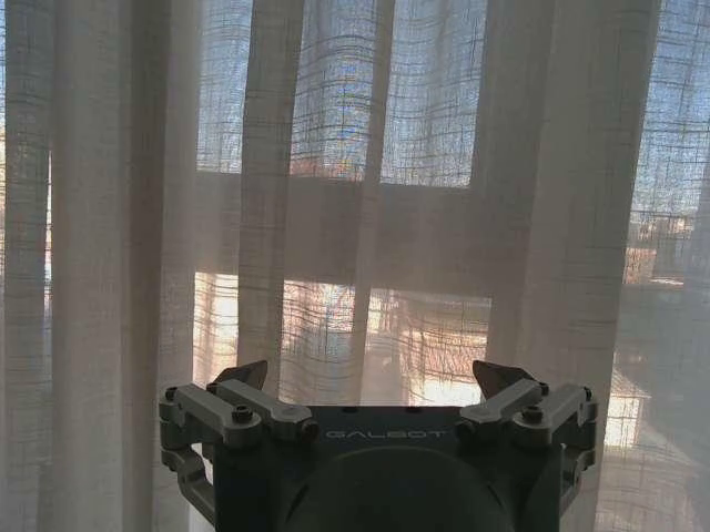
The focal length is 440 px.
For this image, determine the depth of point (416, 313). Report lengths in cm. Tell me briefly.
The range from the camera to point (416, 313) is 36.5 cm.
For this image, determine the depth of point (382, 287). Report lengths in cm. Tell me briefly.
The range from the camera to point (382, 287) is 36.1 cm.
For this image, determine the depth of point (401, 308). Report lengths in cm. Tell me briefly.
The range from the camera to point (401, 308) is 36.4 cm.
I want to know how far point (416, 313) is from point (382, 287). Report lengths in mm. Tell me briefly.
The real-world distance between point (416, 313) and point (382, 287) is approximately 36 mm.
